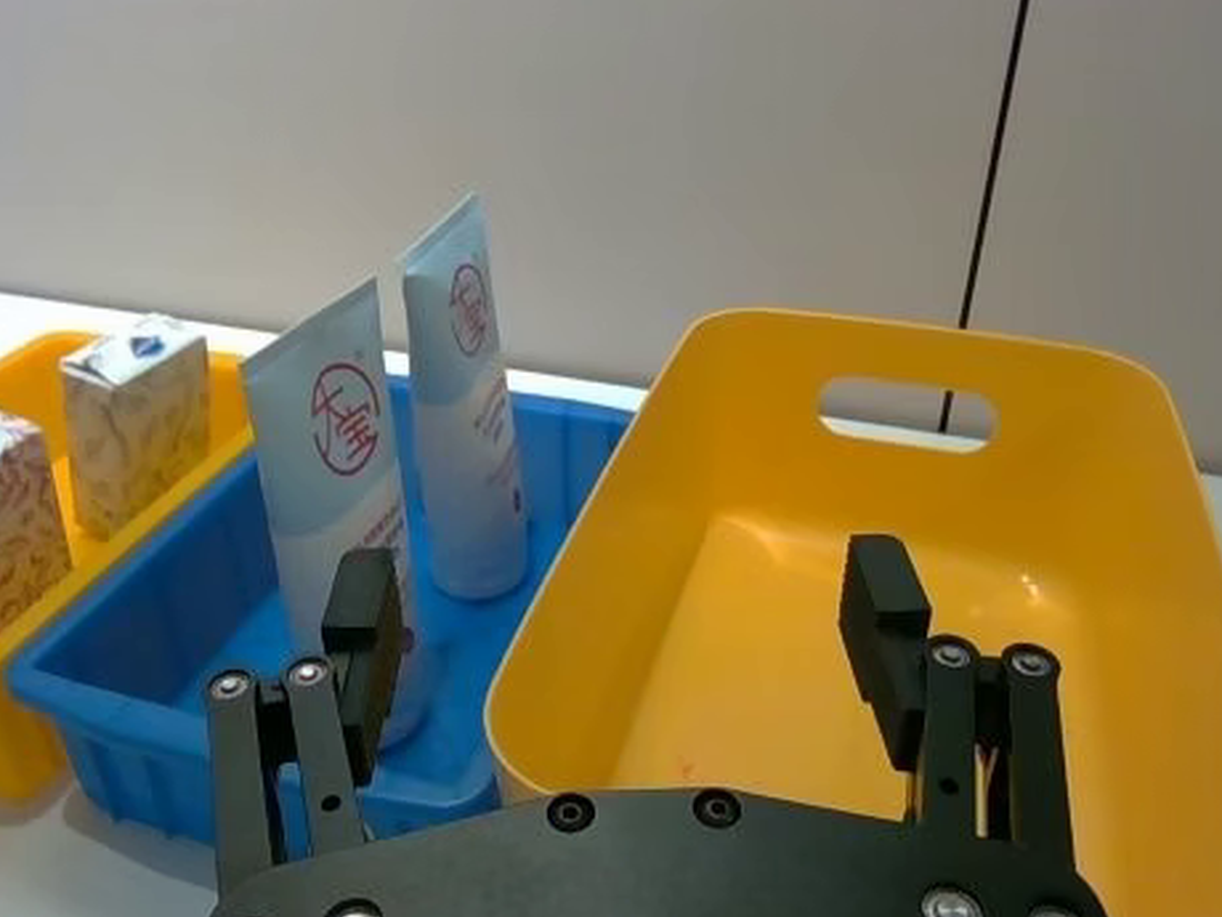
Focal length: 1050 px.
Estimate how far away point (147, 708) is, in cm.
33.7
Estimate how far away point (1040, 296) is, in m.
0.582
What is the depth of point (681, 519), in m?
0.501
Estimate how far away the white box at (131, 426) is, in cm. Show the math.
Physical size ≈ 6.7 cm
Opposite edges: (69, 432), (209, 420)
Size in the image = √((209 - 69)² + (432 - 420)²) = 141 px
Depth = focal length × physical size / size in the image = 1050 × 6.7 / 141 = 49.9 cm
